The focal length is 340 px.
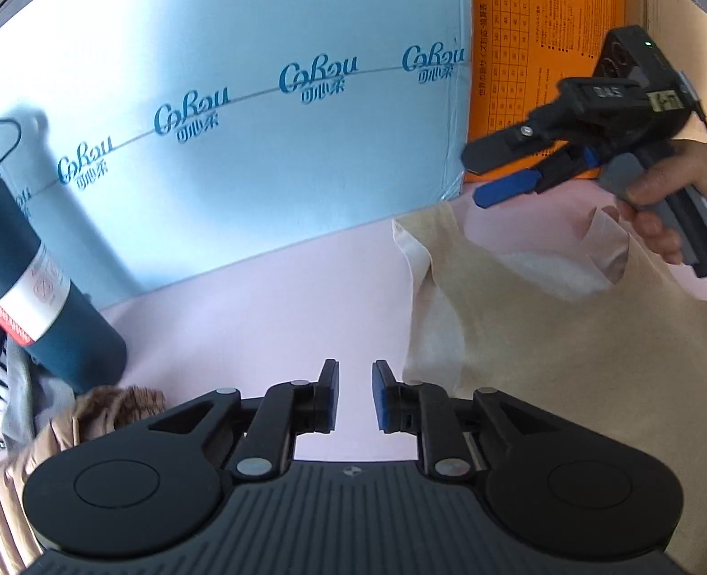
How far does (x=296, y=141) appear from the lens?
8.41 inches

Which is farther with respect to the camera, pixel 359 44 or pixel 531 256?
pixel 531 256

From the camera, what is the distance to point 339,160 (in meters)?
0.23

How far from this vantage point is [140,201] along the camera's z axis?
201 millimetres

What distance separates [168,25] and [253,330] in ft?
0.66

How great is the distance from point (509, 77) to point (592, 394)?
0.26 meters

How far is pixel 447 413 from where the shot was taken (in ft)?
0.27

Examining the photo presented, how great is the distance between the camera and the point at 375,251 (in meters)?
0.26

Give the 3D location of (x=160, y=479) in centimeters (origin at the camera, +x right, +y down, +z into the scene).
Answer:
(-3.7, 3.7, 4.9)

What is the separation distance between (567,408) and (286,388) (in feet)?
0.53

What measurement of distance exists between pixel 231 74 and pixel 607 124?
20.8 cm

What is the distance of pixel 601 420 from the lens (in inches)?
5.88

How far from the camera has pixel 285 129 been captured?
20.4 centimetres

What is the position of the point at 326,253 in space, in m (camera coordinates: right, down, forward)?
(-0.021, -0.026, 0.258)

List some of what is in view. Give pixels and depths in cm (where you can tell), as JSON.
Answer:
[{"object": "crumpled brown garment", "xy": [81, 422], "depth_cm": 13.6}, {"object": "light-blue printed box", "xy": [262, 174], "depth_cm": 22.4}, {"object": "orange box", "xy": [524, 61], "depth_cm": 22.5}, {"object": "dark teal flask", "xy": [45, 309]}]

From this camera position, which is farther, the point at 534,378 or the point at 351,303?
the point at 351,303

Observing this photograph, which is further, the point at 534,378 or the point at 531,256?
the point at 531,256

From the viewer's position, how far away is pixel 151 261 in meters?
0.24
